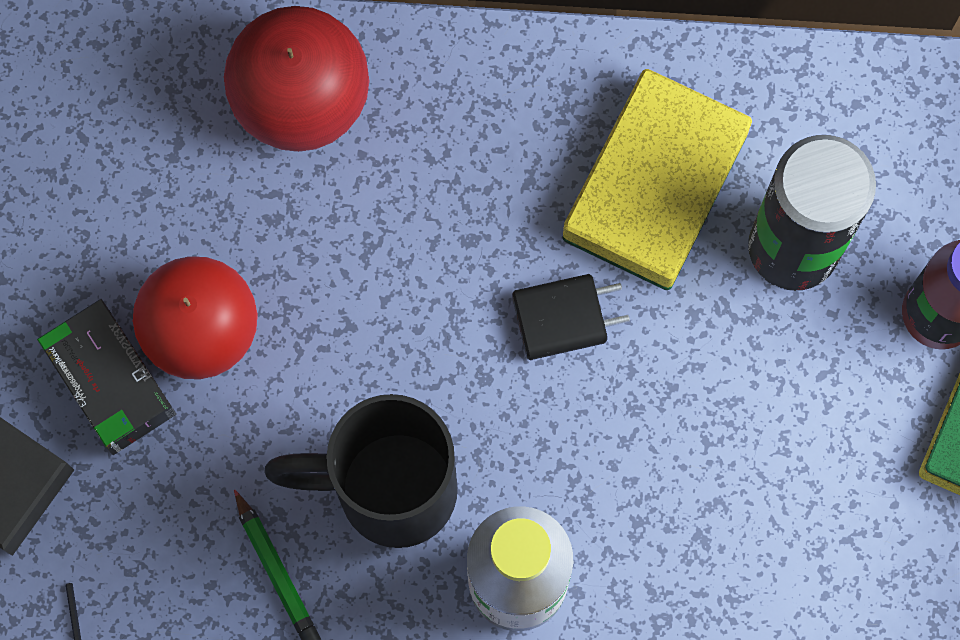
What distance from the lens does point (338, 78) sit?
50.37 inches

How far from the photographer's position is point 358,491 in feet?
4.23

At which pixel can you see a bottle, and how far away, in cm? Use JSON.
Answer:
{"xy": [519, 568], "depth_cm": 114.3}

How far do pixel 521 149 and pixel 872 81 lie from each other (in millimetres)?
210

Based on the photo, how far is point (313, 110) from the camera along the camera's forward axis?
1.28 m

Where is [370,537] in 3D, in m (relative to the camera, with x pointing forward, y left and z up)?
(1.271, 0.061, -0.120)

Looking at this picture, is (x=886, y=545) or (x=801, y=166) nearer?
(x=801, y=166)

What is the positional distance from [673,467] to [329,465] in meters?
0.21

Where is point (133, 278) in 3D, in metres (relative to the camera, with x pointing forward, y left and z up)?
(1.323, 0.200, 0.024)

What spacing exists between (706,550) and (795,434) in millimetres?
84

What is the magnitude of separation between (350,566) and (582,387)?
0.17m

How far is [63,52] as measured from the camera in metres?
1.35

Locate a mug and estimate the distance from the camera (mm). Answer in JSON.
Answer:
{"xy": [382, 470], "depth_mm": 1293}

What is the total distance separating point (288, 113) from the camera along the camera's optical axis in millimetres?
1277

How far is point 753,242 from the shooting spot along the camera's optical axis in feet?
4.26

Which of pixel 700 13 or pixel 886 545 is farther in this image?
pixel 700 13

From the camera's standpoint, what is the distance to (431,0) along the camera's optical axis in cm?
202.6

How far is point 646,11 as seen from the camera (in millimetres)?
2023

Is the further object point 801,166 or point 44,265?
point 44,265
